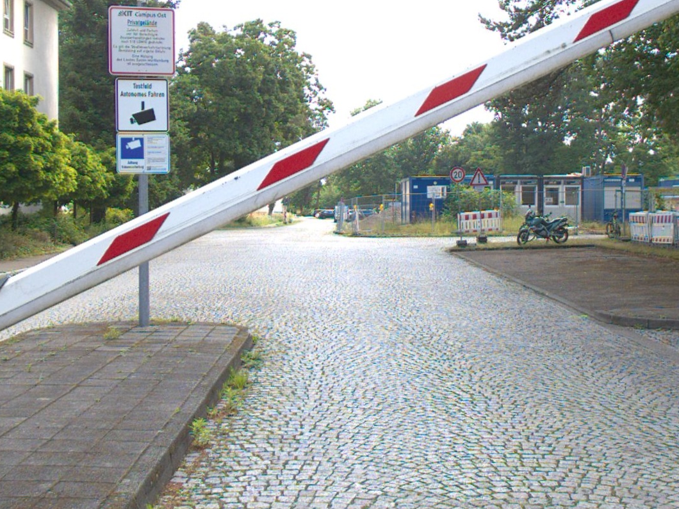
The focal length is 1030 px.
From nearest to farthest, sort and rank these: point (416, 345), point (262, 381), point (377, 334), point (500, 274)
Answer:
point (262, 381), point (416, 345), point (377, 334), point (500, 274)

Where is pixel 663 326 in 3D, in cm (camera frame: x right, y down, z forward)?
(462, 98, 1475)

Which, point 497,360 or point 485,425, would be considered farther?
point 497,360

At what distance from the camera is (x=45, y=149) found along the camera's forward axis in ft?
102

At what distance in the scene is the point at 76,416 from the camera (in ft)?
22.7

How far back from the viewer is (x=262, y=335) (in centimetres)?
1248

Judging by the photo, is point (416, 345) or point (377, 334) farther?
point (377, 334)

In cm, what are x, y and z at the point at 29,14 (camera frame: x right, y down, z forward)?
(-1535, -1134, 5089)

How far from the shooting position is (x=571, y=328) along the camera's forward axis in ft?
47.6

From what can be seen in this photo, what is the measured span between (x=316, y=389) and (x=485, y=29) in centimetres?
3822

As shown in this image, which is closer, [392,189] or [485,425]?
[485,425]

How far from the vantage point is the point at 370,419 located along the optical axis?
26.1ft

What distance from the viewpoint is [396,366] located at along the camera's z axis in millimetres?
10571

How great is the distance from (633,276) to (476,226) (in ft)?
88.9

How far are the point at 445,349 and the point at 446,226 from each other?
41753 millimetres

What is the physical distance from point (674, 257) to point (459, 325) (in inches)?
680

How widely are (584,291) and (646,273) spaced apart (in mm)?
4697

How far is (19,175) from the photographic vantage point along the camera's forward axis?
3026cm

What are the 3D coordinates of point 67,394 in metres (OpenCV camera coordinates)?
(-2.02, 0.98, 7.77)

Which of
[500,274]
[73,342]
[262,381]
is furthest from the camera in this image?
[500,274]

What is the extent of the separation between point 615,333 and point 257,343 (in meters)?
5.24

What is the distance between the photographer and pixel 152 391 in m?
7.91

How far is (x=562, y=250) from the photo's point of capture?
36400 millimetres
